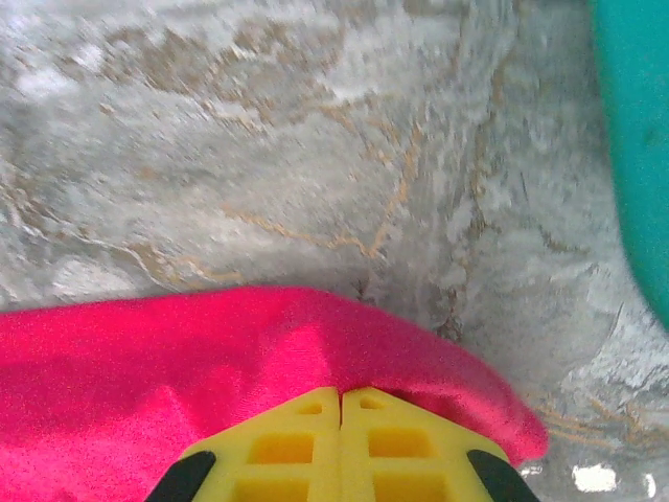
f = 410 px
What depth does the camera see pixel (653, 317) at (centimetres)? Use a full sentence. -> Measured from the camera, pixel (653, 317) is 14.6 cm away.
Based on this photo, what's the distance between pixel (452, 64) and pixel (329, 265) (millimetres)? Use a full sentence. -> The vector from pixel (452, 64) to pixel (329, 265) has a length of 94 mm.
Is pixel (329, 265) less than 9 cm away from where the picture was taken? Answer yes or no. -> No
